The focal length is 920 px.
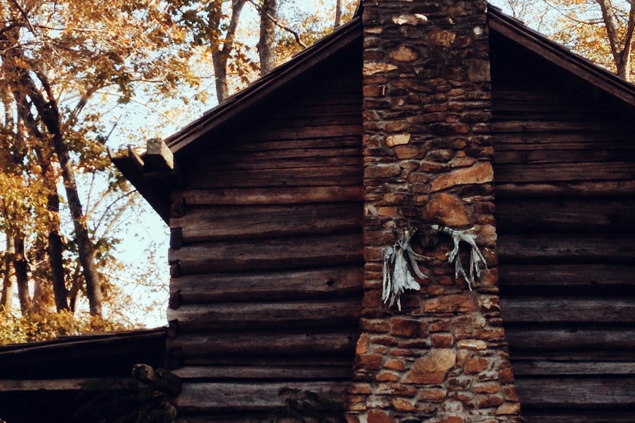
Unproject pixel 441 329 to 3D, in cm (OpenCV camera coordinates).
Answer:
(118, 112, 870)

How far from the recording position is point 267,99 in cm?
1025

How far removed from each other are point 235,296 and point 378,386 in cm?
205

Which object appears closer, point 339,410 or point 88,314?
point 339,410

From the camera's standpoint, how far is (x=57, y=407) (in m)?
11.6

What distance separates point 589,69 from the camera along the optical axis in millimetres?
9522

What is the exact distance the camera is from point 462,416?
8.38 meters

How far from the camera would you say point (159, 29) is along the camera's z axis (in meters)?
20.5

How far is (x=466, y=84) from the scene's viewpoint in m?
9.52

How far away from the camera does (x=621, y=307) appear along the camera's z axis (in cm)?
925

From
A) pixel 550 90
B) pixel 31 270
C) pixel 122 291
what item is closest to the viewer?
pixel 550 90

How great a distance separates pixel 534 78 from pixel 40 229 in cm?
1229

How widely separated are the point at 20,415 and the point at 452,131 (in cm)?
621

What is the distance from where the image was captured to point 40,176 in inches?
801

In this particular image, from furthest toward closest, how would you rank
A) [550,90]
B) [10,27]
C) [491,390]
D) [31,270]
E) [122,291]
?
[122,291] > [31,270] > [10,27] > [550,90] > [491,390]

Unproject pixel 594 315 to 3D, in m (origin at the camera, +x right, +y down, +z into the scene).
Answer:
(2.79, 1.05, 9.23)

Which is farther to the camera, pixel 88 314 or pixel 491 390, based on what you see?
pixel 88 314

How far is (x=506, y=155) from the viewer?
9841 millimetres

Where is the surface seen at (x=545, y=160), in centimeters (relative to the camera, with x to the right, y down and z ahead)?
(244, -55, 979)

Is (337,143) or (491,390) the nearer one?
(491,390)

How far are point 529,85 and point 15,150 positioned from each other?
531 inches

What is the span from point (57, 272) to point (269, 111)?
1172cm

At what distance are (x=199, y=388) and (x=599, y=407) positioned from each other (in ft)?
13.2
